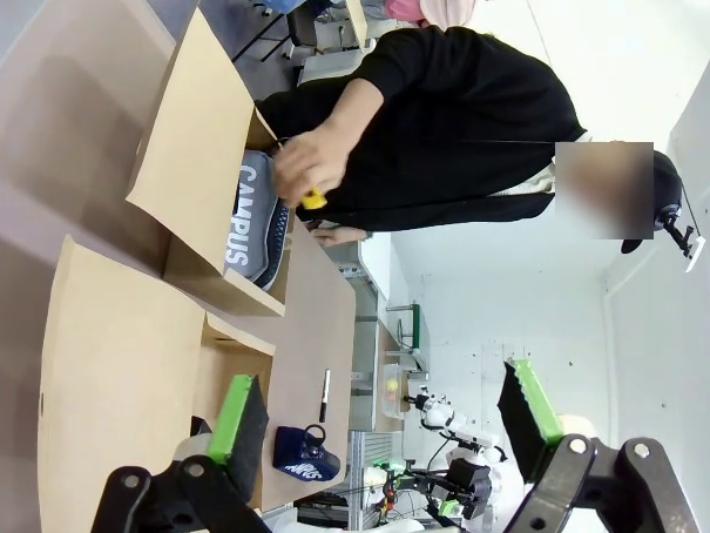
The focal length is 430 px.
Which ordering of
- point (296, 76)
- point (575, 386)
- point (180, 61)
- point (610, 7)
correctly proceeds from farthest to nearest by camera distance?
point (575, 386) → point (296, 76) → point (610, 7) → point (180, 61)

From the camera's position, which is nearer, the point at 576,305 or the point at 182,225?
the point at 182,225

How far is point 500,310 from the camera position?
372.9 centimetres

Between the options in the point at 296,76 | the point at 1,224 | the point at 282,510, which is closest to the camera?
the point at 1,224

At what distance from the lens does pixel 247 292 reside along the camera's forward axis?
1.608 feet

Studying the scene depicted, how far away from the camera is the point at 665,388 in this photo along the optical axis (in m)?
2.516

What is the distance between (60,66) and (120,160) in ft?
0.417

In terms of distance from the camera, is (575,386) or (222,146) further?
(575,386)

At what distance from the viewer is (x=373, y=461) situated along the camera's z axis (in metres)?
2.214

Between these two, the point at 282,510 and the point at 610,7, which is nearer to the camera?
the point at 282,510

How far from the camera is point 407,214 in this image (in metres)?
0.899

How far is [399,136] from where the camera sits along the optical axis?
0.796 m

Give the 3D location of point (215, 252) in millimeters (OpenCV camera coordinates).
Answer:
(-147, -14, 432)

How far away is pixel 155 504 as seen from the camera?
83 mm

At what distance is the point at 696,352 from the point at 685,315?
304 mm

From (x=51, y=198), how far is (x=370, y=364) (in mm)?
2144

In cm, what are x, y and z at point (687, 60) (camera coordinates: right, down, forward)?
(221.9, -139.1, 197.5)

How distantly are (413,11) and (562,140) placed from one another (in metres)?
1.897

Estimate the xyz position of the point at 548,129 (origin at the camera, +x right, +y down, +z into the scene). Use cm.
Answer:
(37.1, -26.3, 73.2)

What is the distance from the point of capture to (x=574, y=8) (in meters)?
1.998

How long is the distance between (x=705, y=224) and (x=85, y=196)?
3.239 m

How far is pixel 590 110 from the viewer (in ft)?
8.558

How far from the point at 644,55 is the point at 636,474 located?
3.075 m
